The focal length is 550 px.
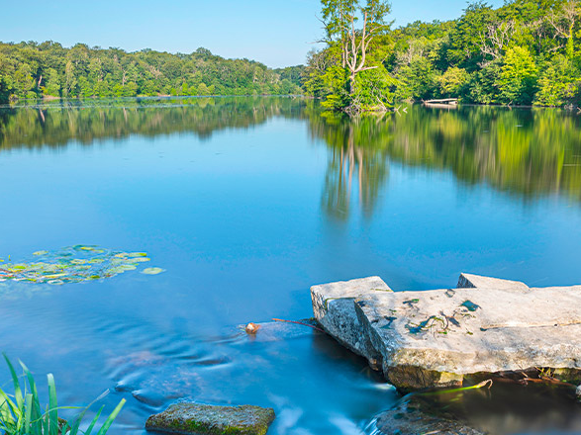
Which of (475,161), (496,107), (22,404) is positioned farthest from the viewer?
(496,107)

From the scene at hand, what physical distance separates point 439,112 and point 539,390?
41.3 m

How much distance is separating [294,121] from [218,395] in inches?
1268

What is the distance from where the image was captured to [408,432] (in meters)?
3.48

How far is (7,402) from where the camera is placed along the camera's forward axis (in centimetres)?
262

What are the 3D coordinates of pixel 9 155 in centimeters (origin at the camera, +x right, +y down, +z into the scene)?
(-914, -201, 1772)

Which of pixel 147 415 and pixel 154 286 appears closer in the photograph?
pixel 147 415

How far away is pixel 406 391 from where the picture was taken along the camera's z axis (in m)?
4.00

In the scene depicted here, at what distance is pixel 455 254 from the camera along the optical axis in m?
7.37

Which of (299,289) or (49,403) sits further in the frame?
(299,289)

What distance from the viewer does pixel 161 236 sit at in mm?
8281

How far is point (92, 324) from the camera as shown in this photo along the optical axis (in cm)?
516

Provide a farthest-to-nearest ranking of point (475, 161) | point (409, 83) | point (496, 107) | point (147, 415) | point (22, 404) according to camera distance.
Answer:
point (409, 83), point (496, 107), point (475, 161), point (147, 415), point (22, 404)

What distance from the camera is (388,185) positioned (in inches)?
483

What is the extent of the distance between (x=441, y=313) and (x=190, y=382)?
6.53ft

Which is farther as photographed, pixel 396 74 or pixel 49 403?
pixel 396 74

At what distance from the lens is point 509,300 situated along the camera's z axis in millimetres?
4542

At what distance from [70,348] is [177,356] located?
0.96 metres

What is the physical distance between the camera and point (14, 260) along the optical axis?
6.97 metres

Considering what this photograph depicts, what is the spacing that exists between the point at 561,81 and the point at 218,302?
50.2m

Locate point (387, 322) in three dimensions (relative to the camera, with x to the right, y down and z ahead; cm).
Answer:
(72, 78, 411)

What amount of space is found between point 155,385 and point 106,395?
0.36 m

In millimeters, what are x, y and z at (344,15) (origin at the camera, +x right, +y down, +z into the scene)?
(3957, -14772, 40311)
